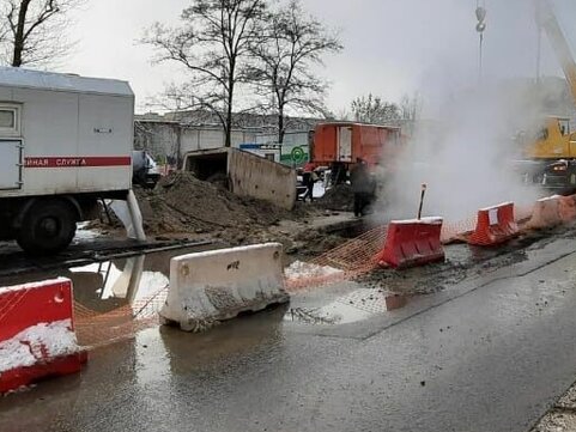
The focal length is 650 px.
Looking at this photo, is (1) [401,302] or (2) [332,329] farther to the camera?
(1) [401,302]

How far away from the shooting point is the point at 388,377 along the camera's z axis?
211 inches

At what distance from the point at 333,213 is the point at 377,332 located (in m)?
12.0

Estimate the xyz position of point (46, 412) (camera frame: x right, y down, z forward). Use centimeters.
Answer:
(-166, 133, 465)

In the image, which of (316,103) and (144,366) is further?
(316,103)

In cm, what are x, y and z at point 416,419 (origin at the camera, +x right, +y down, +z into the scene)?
(87, 136, 454)

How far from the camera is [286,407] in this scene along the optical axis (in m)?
4.75

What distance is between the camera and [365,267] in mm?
9988

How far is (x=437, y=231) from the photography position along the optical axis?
10612 millimetres

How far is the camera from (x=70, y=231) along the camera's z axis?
448 inches

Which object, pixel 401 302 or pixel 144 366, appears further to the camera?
pixel 401 302

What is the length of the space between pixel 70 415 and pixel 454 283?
596 centimetres

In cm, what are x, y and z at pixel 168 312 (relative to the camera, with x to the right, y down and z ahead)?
(-120, 95, 670)

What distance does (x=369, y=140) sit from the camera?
2286cm

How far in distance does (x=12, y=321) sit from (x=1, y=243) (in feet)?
26.4

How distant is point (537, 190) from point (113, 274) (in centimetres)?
1712

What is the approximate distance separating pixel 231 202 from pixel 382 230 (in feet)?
13.8

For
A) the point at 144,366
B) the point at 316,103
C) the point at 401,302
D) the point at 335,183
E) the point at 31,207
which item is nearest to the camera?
the point at 144,366

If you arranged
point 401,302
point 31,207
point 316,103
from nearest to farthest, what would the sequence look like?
point 401,302 < point 31,207 < point 316,103

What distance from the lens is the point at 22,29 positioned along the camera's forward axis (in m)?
17.6

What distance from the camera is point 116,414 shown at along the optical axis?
4.61 meters

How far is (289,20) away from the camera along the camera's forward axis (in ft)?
116

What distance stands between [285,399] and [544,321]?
3.61 m
